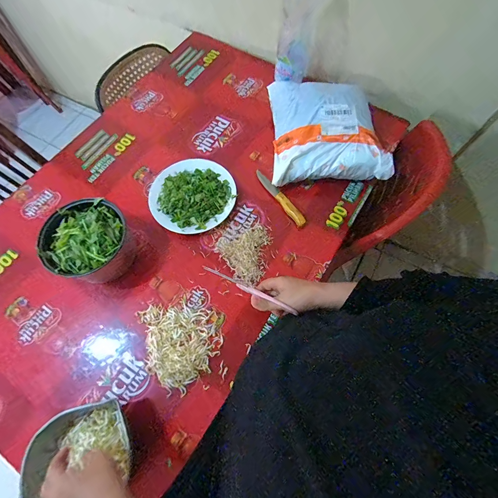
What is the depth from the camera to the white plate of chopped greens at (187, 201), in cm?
70.7
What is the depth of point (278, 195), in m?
0.70
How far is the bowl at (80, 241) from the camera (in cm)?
62.4
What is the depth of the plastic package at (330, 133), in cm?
70.5
